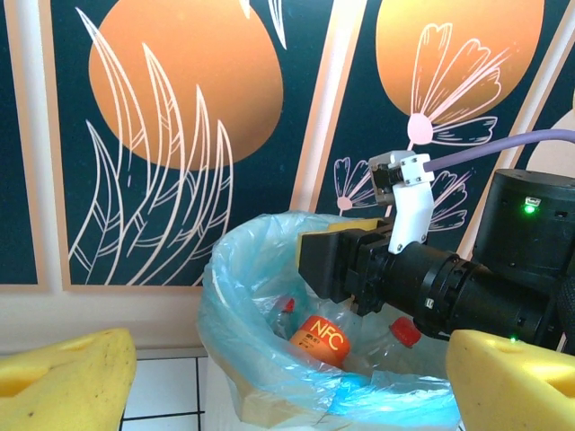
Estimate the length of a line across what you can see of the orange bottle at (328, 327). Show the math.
True size ≈ 5.1 cm
Endpoints: (311, 316), (351, 343)
Apparent size = √((351 − 311)² + (343 − 316)²) = 48 px
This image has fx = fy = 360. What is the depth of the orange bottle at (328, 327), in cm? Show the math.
Depth = focal length × true size ÷ apparent size = 360 × 5.1 ÷ 48 = 38.2 cm
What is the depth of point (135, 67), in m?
0.415
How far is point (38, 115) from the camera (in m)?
0.412
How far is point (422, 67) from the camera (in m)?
0.498
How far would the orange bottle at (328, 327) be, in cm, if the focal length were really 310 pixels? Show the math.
Depth = focal length × true size ÷ apparent size = 310 × 5.1 ÷ 48 = 32.9 cm
